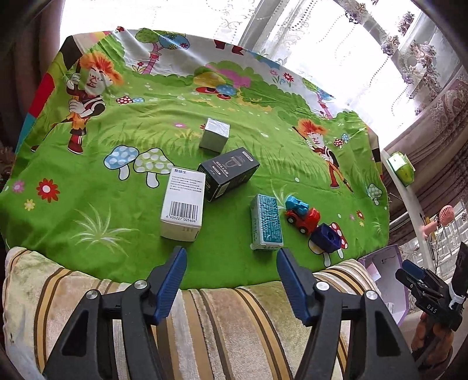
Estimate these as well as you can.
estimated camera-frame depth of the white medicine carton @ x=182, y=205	17 cm
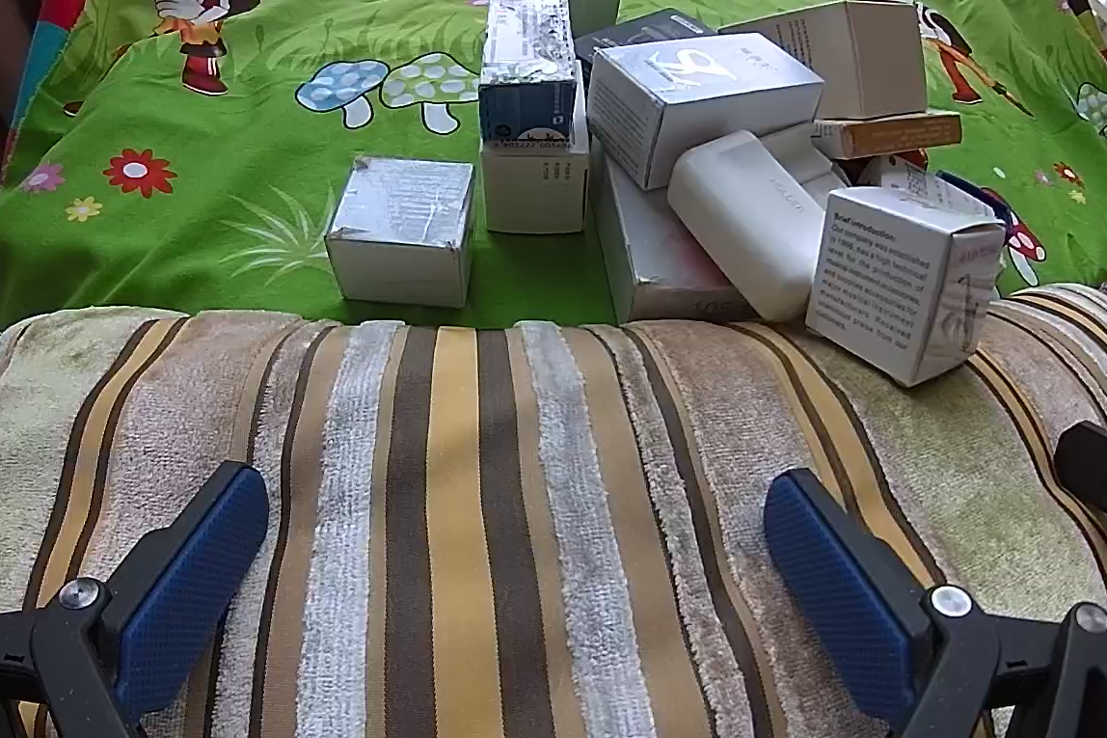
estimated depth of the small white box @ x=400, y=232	19 cm
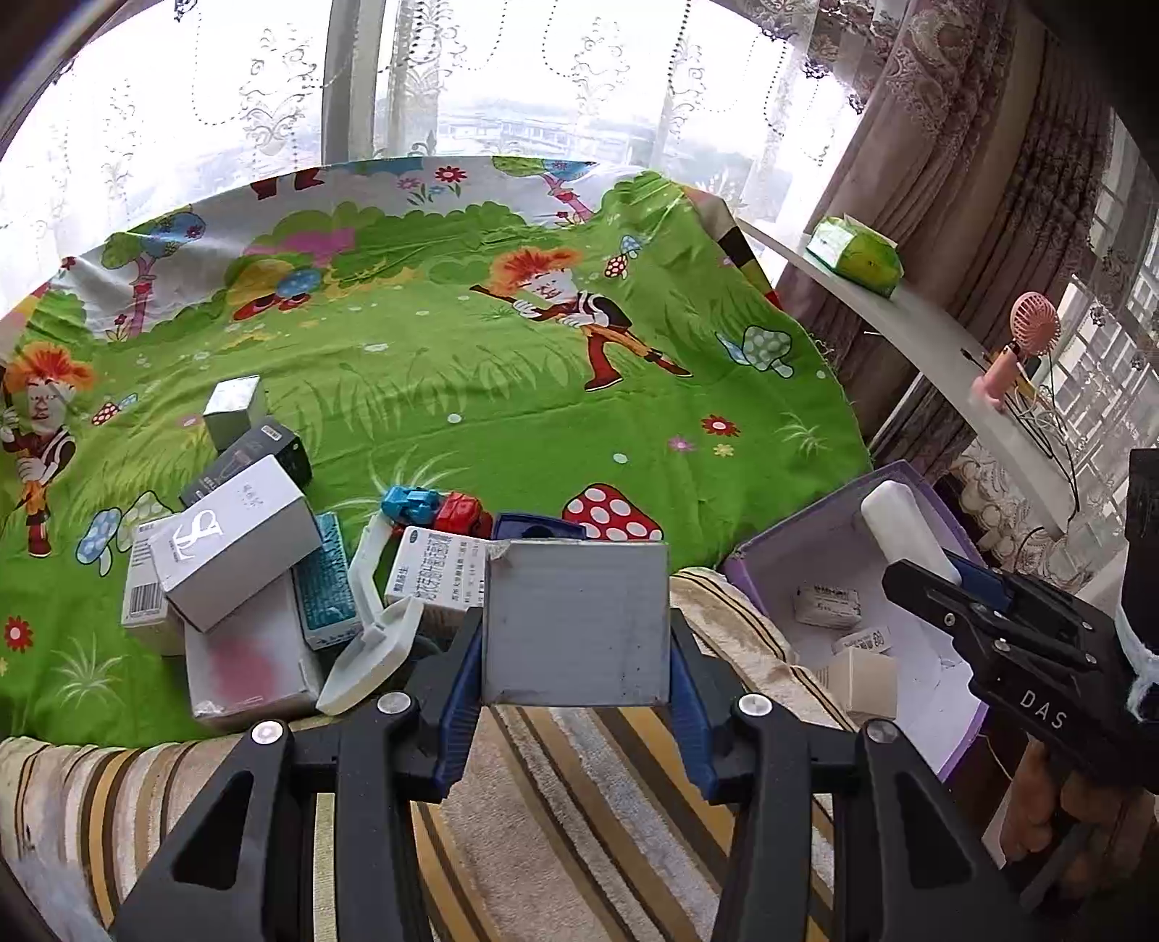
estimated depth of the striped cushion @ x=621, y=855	10 cm
